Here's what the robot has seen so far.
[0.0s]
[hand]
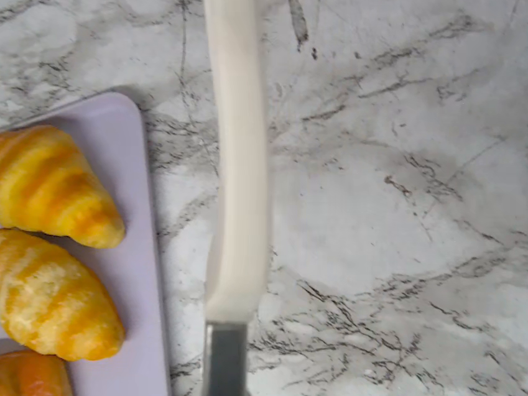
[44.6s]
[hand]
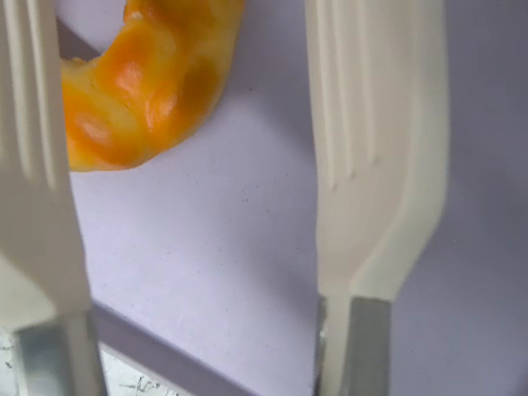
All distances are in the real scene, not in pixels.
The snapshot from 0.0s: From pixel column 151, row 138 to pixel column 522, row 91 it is 255 mm.
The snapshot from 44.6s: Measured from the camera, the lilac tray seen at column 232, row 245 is 161 mm away.
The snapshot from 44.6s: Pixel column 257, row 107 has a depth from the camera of 155 mm.
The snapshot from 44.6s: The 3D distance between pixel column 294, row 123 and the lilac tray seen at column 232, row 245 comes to 49 mm.
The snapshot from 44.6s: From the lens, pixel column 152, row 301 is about 163 mm away.
